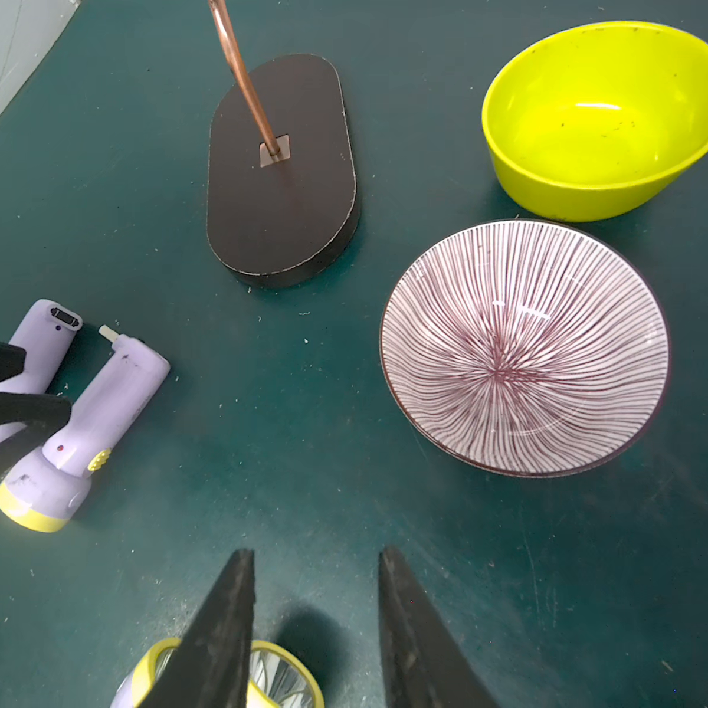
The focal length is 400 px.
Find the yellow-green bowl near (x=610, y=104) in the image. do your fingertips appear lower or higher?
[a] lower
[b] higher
a
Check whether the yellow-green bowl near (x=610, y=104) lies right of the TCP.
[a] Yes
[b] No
a
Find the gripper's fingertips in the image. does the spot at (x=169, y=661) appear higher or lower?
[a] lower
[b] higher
a
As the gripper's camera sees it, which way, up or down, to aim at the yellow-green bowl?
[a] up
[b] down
a
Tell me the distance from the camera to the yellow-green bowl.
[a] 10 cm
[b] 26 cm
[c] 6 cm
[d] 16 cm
b
